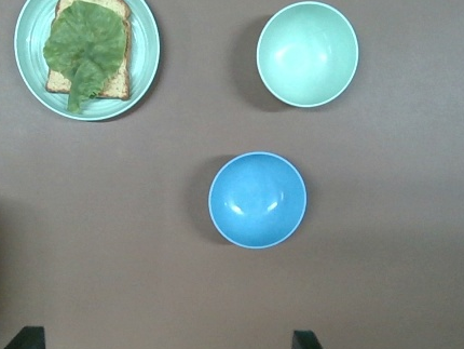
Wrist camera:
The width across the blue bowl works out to 137 millimeters.
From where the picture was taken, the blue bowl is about 621 millimeters away.
